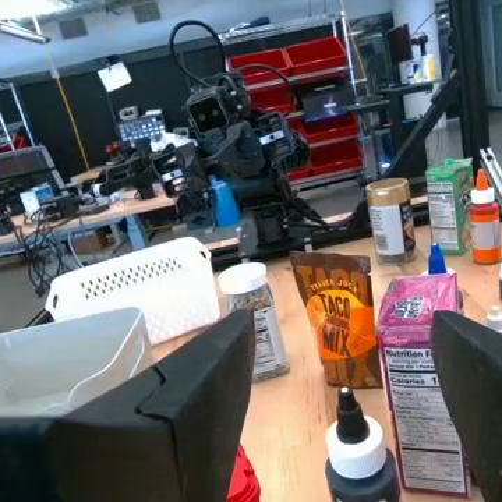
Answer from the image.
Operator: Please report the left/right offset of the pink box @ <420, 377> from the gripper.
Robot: right 54 mm
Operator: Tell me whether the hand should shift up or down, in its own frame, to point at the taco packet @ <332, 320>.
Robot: down
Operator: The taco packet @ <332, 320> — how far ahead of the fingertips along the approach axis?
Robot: 249 mm
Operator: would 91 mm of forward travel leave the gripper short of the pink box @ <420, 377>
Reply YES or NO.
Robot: YES
